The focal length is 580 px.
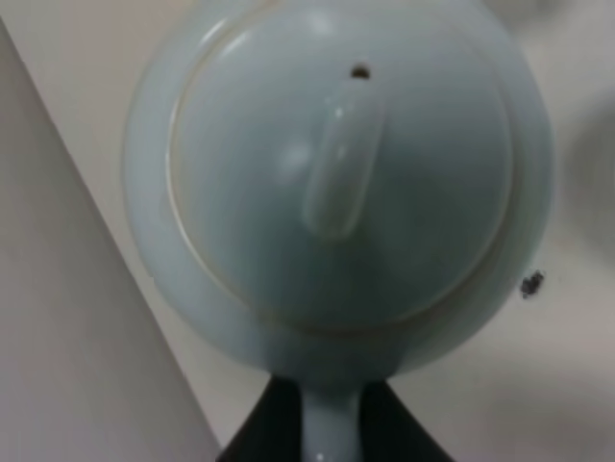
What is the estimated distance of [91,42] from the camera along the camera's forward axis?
1.019 feet

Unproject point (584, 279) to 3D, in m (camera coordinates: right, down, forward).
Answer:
(0.086, 0.015, 0.181)

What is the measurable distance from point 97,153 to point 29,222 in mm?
58

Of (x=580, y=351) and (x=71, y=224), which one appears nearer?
(x=580, y=351)

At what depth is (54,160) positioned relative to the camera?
361mm

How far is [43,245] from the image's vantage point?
342 millimetres

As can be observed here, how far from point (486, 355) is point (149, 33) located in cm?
20.8

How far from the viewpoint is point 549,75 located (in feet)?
0.57

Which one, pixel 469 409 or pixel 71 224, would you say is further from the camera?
pixel 71 224

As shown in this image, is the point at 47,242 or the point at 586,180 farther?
the point at 47,242

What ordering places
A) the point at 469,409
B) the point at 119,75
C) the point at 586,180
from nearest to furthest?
1. the point at 586,180
2. the point at 469,409
3. the point at 119,75

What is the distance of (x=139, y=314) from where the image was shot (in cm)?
35.8

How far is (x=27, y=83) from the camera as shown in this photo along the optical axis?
0.37 metres

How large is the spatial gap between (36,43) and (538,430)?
0.33 metres

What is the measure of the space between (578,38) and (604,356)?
96 millimetres

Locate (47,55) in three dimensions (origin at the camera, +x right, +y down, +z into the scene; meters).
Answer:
(-0.149, -0.100, 0.340)

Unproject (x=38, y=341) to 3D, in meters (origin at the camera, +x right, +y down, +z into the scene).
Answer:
(-0.145, 0.061, 0.320)

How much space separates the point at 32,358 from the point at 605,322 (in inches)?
10.86

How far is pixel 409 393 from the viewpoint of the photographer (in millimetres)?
234

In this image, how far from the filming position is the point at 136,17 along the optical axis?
28.3 centimetres

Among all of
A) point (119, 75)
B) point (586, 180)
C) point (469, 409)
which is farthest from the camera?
point (119, 75)

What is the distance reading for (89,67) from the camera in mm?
317
